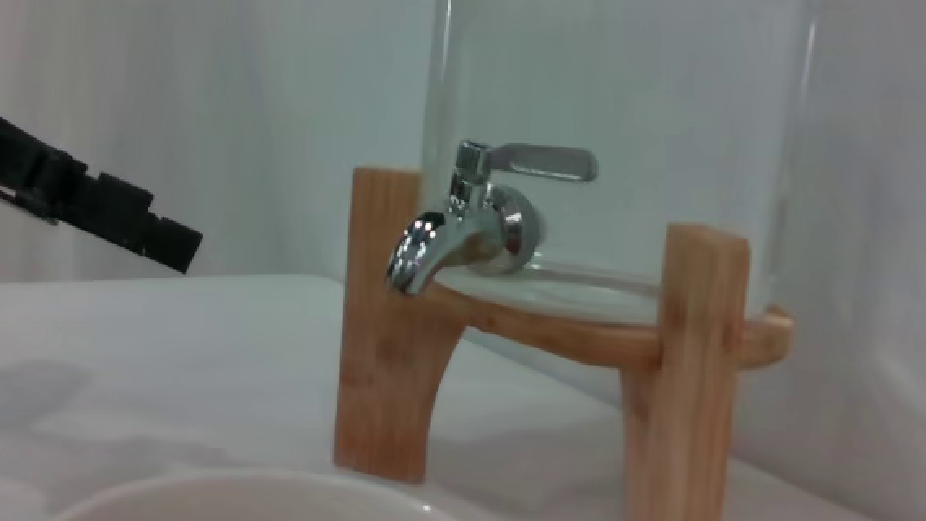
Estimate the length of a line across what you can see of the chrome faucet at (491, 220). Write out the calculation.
Real size ~ 3.9 cm
Opposite edges: (451, 188), (533, 254)
Apparent size = sqrt((533 - 451)**2 + (254 - 188)**2) = 105 px
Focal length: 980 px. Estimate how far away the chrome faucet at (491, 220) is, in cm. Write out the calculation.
Distance = focal length * real size / apparent size = 980 * 3.9 / 105 = 36.4 cm
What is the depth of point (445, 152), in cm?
36.8
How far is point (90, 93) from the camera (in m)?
1.03
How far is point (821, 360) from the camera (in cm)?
49.9
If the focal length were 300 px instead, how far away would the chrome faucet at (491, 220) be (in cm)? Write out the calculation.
Distance = focal length * real size / apparent size = 300 * 3.9 / 105 = 11.1 cm
